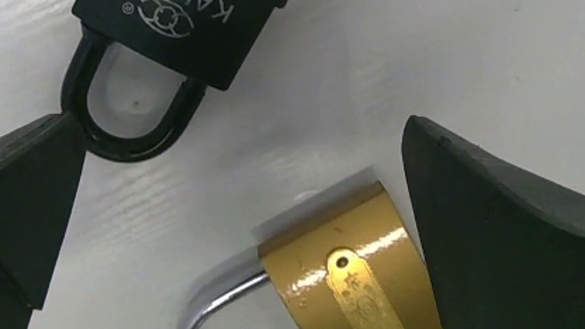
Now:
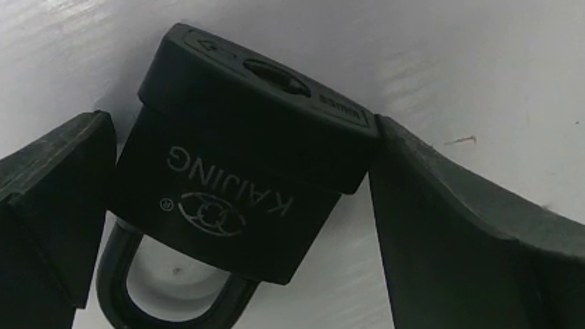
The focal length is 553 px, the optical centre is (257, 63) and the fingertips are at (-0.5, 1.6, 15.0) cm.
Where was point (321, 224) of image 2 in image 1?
[256, 33]
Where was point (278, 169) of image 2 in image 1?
out of view
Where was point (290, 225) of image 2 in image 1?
[230, 32]
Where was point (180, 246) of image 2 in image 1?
[138, 48]
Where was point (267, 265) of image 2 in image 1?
[211, 68]
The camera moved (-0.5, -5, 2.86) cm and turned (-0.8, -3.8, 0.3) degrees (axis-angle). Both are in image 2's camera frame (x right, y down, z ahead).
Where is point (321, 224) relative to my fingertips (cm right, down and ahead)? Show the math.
In image 1: (256, 33)
Lens distortion: small
Without the rotation = (256, 33) rotated by (0.8, 3.8, -0.3) degrees = (293, 25)
Disparity in y = 25 − 224 = -199 px
Pixels from centre = 25 − 63 = -38 px
Depth = (focal length × move down − pixels from centre × move ahead) ÷ disparity = (553 × (-5) − (-38) × 2.86) ÷ (-199) = (-2765 − (-108.68)) ÷ (-199) = -2656.32 ÷ (-199) = 13.3 cm
Right of the camera = (x − centre x) × depth ÷ focal length = (321 − 257) × 13.3 ÷ 553 = 1.5 cm
Down from the camera = (y − centre y) × depth ÷ focal length = (224 − 63) × 13.3 ÷ 553 = 3.9 cm
Offset = (right, down, depth) − fingertips = (1.5, 3.9, 13.3) − (-0.5, 1.6, 15.0) = (2.0, 2.3, -1.7) cm
Between the fingers? maybe
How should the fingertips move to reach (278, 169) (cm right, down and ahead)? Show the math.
In image 1: out of view, so can't triangulate
Estimated depth ≈ 12.4 cm
Right of the camera = (x − centre x) × depth ÷ focal length = (278 − 257) × 12.4 ÷ 553 = 0.5 cm
Down from the camera = (y − centre y) × depth ÷ focal length = (169 − 63) × 12.4 ÷ 553 = 2.4 cm
Offset = (right, down, depth) − fingertips = (0.5, 2.4, 12.4) − (-0.5, 1.6, 15.0) = (1.0, 0.8, -2.6) cm
Between the fingers? maybe
